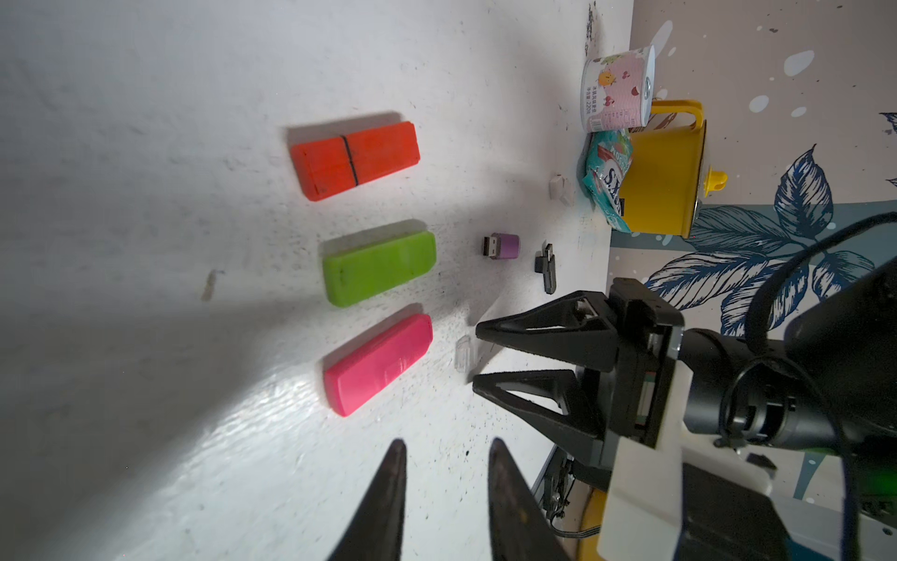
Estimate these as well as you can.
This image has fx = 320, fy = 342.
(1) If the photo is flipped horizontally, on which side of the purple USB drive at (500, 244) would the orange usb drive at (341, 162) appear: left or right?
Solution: right
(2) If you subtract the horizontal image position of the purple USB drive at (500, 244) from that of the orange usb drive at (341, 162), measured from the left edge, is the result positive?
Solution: no
